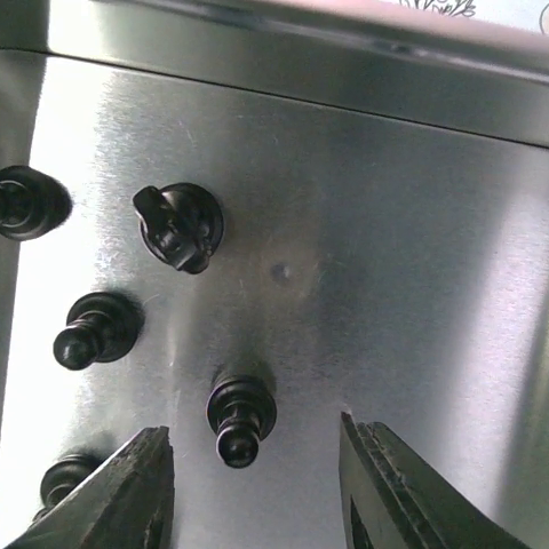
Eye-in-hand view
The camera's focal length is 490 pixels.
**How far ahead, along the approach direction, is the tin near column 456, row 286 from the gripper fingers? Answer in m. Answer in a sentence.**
The fingertips would draw level with the tin near column 456, row 286 after a forward move of 0.030 m.

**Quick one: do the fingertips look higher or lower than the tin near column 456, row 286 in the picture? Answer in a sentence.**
In the picture, the fingertips appear lower than the tin near column 456, row 286.

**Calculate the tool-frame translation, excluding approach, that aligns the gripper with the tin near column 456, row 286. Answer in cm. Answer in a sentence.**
To center the tin near column 456, row 286 on the tool axis, the gripper moves 4.3 cm to the right and 2.2 cm up.

